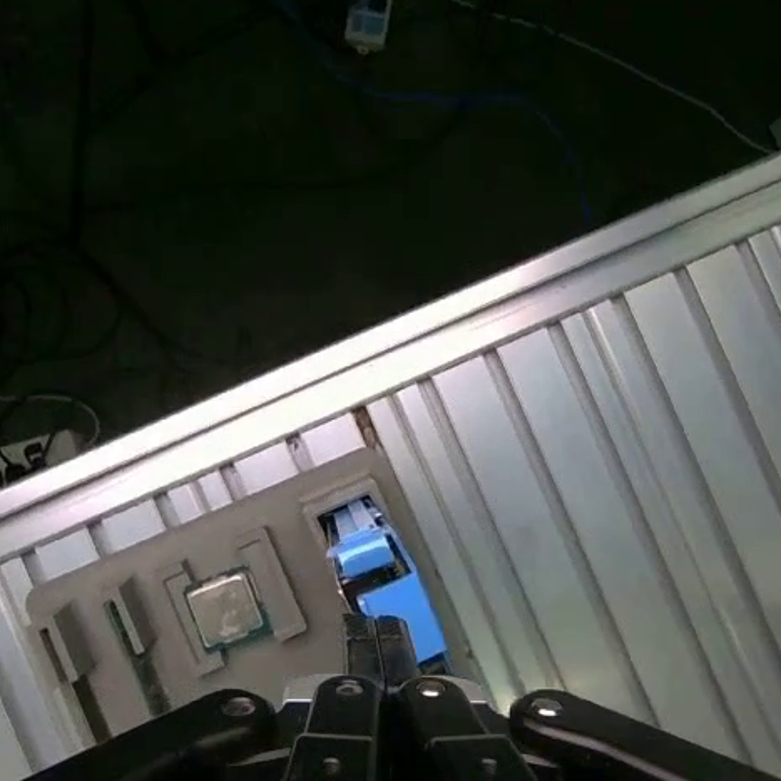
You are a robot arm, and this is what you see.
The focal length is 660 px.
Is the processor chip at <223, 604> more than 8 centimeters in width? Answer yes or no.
No
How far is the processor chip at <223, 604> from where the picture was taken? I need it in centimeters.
34.3 centimeters.
